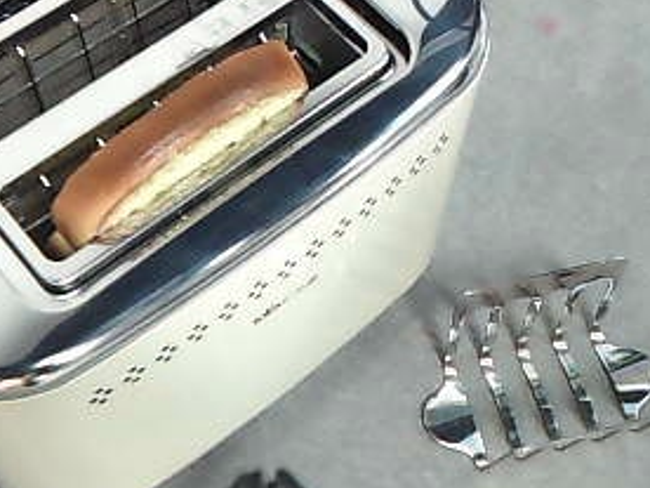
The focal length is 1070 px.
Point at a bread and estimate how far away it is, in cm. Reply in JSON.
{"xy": [239, 100], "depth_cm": 35.8}
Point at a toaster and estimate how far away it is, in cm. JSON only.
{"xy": [93, 368], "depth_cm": 34.2}
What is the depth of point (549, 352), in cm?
52.6
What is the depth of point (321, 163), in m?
0.36
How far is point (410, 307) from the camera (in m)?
0.54
